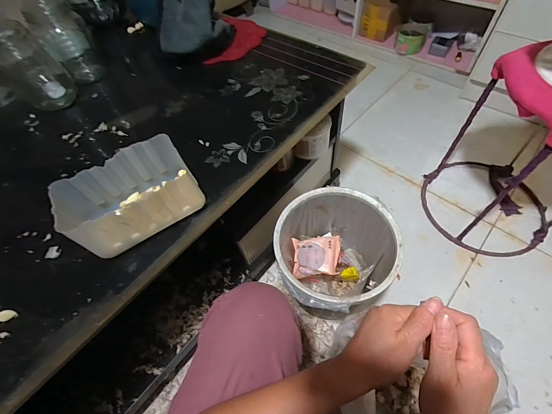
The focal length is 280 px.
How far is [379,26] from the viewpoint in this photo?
4.871ft

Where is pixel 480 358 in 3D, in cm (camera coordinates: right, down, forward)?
(17.4, 12.9, 22.9)

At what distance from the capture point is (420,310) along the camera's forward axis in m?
0.258

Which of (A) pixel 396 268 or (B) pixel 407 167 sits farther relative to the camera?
(B) pixel 407 167

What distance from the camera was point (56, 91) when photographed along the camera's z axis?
1.997 ft

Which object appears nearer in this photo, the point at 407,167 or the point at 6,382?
the point at 6,382

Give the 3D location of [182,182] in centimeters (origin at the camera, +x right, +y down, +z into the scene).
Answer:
(-12.2, -3.1, 36.9)

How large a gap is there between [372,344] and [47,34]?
2.704 ft

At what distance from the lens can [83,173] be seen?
1.261ft

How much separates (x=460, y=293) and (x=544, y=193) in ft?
1.767

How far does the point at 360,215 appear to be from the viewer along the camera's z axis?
659 millimetres

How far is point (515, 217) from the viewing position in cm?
86.5

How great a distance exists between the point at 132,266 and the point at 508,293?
36.14 inches

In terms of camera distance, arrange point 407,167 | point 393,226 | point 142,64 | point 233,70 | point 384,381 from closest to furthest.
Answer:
point 384,381, point 393,226, point 233,70, point 142,64, point 407,167

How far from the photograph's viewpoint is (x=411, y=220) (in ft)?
2.906

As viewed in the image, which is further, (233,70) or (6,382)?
(233,70)

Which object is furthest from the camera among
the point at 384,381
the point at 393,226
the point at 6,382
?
the point at 393,226

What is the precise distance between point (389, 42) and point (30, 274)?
1.752 meters

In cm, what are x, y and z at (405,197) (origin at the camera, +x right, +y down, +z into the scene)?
(44.5, -3.1, 93.8)

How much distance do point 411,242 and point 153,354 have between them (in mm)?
782

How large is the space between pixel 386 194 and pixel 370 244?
1.142 feet

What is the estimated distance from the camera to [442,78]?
1311 millimetres

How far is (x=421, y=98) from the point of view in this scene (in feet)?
4.107
